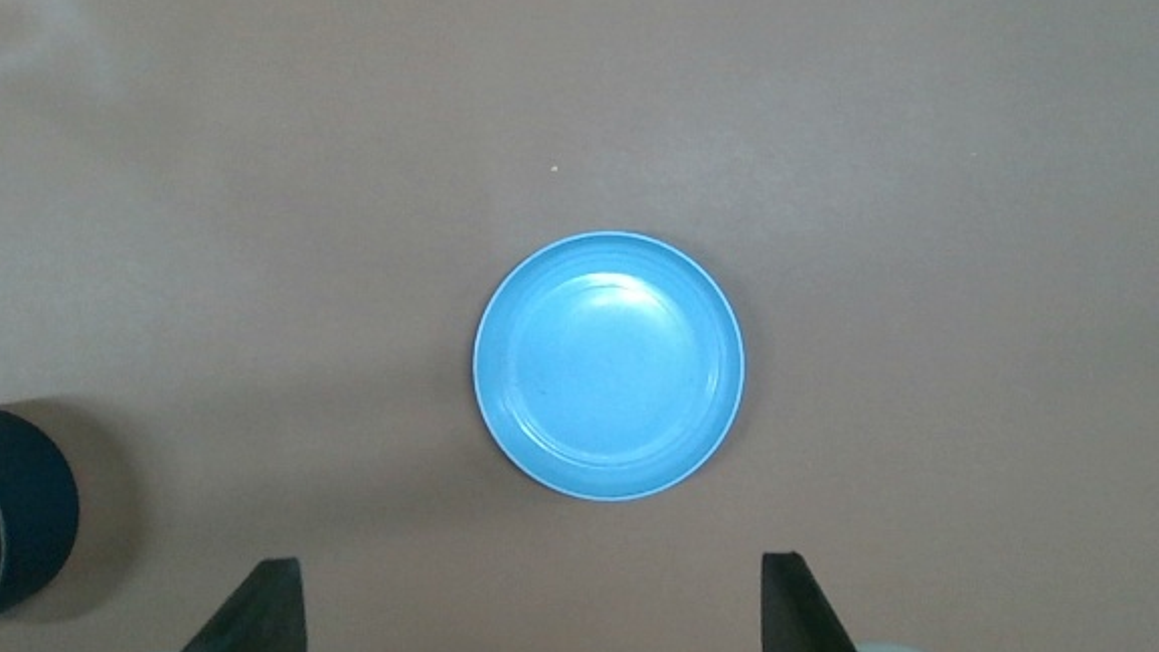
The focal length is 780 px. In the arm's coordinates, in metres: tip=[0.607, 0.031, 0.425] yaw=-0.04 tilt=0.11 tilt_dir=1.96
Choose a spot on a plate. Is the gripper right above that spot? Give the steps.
Plate: at (608, 353)
Where the gripper would land: (591, 355)
Gap right in the picture ≈ 0.013 m
Gap up in the picture ≈ 0.002 m
Picture right, in the arm's axes = (cos(yaw), sin(yaw)) = (cos(-0.04), sin(-0.04)) = (0.999, -0.040)
Picture up, in the arm's axes = (-sin(yaw), cos(yaw)) = (0.040, 0.999)
Move = gap right × picture right + gap up × picture up = 0.013 × (0.999, -0.040) + 0.002 × (0.040, 0.999) = (0.013, 0.001) m
Goal = tip + move = (0.607, 0.031) + (0.013, 0.001) = (0.620, 0.032) m
Length of the move = √(0.013² + 0.001²) = 0.013 m
Lined up (within 0.02 m)? 0.013 < 0.02, so yes
